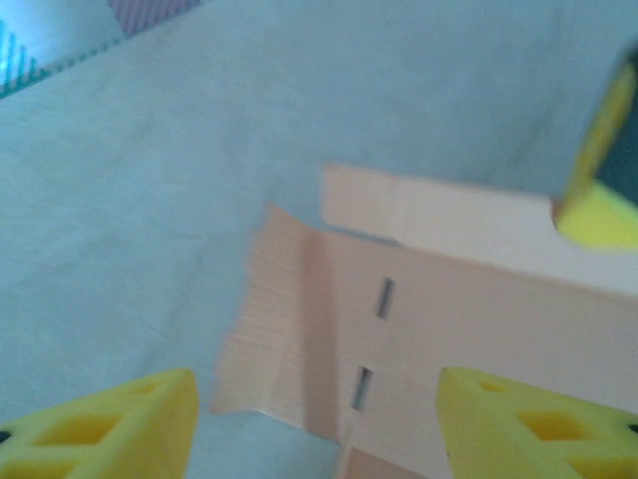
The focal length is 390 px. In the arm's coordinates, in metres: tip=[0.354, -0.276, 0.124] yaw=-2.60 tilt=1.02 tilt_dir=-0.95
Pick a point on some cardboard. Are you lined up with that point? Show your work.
Cardboard: at (351, 324)
Going straight down, the gripper lands at: (346, 437)
Error right in the image: about 0.006 m
Error up in the image: about 0.057 m
Image right, in the arm's axes = (cos(yaw), sin(yaw)) = (cos(-2.60), sin(-2.60)) = (-0.857, -0.516)
Image up, in the arm's axes = (-sin(yaw), cos(yaw)) = (0.516, -0.857)
Move = error right * image right + error up * image up = 0.006 * (-0.857, -0.516) + 0.057 * (0.516, -0.857) = (0.024, -0.052) m
Target = tip + move = (0.354, -0.276) + (0.024, -0.052) = (0.378, -0.328) m
Distance to move = sqrt(0.024^2 + (-0.052)^2) = 0.057 m
Lined up (within 0.02 m)? 0.057 >= 0.02, so no
